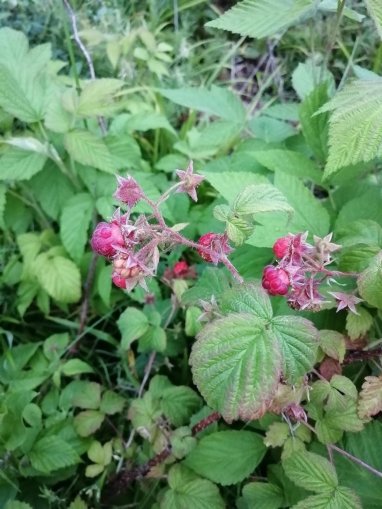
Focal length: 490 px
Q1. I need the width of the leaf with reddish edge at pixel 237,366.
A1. About 4.4 centimetres.

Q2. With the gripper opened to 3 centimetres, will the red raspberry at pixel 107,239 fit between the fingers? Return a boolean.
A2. True

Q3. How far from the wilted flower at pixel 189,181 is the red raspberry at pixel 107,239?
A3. About 4.4 centimetres.

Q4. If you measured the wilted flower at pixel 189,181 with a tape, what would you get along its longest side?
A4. About 1.8 centimetres.

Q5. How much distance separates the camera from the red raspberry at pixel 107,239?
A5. About 20.3 centimetres.

